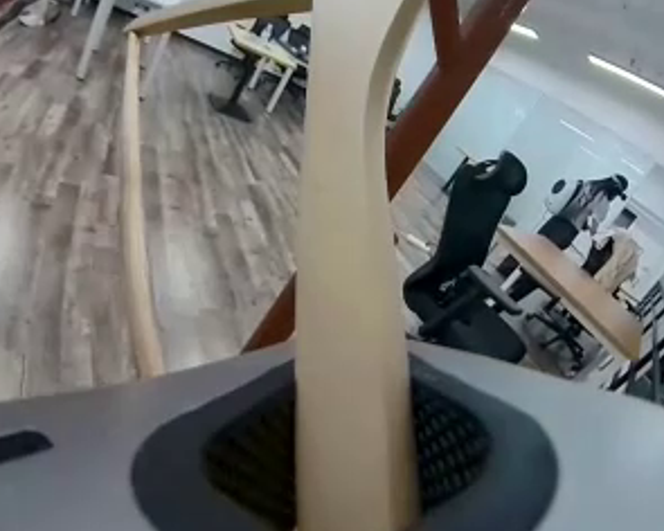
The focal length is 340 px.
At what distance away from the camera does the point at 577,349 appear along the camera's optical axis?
2.771m

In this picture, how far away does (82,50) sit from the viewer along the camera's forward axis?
219.4 centimetres

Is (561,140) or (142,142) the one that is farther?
(561,140)

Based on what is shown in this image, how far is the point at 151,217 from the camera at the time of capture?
152.7 centimetres

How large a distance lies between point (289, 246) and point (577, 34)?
18.334 ft

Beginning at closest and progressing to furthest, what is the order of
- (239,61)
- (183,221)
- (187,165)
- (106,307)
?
(106,307) < (183,221) < (187,165) < (239,61)

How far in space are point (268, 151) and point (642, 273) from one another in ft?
16.758

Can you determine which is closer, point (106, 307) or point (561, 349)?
point (106, 307)

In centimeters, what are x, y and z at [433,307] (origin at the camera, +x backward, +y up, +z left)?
(-139.0, -18.0, -40.8)

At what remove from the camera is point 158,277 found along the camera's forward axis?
1331 millimetres

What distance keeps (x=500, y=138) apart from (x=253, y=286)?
5022 mm

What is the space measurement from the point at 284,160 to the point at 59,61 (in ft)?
6.564

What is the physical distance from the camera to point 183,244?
153.3 cm

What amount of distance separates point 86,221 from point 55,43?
7.074 ft

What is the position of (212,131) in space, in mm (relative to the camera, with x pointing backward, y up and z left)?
(-2490, 1019, 969)

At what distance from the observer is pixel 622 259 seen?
243.9 cm

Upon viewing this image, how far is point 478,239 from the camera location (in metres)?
1.472

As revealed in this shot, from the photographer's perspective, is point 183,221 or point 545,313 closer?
point 183,221

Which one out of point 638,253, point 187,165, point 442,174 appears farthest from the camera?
point 442,174

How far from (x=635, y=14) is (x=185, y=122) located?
5.216 metres

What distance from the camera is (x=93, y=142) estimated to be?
160.4cm

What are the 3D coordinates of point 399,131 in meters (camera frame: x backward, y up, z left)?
(-0.218, 0.091, -0.047)

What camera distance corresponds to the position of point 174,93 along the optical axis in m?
2.618
